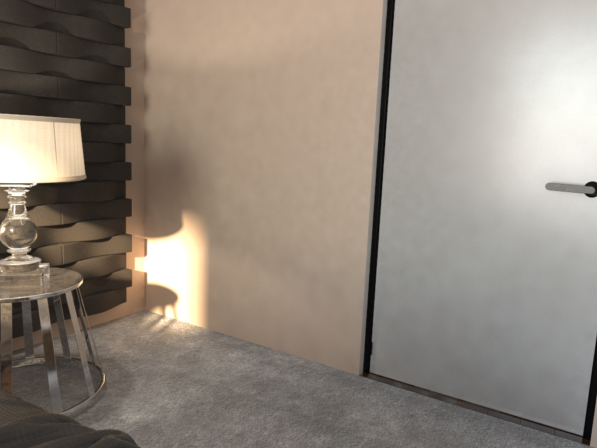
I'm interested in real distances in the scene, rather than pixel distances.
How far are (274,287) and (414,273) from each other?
2.47ft

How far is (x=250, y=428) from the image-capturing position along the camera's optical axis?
1968mm

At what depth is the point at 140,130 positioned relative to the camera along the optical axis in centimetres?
304

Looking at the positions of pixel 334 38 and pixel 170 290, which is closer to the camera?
pixel 334 38

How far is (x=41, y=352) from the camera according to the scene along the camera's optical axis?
2606mm

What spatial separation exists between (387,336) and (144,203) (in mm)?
1643

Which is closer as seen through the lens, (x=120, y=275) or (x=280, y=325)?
(x=280, y=325)

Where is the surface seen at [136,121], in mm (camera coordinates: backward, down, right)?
(-3014, -578, -904)

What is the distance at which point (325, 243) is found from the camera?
244 centimetres

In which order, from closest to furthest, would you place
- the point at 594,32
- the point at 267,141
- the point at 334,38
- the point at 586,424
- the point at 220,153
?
1. the point at 594,32
2. the point at 586,424
3. the point at 334,38
4. the point at 267,141
5. the point at 220,153

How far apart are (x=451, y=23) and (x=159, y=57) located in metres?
1.65

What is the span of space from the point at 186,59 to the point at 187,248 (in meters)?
1.03

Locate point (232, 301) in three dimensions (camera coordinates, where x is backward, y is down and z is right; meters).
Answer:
(-2.82, 0.42, -0.35)

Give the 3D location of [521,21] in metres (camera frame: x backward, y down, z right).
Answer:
(-1.88, -0.77, 0.85)

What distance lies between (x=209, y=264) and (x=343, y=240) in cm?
87

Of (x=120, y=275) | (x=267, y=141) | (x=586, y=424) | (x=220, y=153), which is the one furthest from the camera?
(x=120, y=275)

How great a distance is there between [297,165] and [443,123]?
73 cm

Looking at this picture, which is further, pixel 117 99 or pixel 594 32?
pixel 117 99

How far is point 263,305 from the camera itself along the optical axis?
2698 mm

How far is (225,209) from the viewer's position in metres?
2.78

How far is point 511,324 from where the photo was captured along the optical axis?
79.6 inches

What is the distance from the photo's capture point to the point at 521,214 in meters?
1.95

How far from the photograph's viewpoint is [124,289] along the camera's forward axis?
3044mm
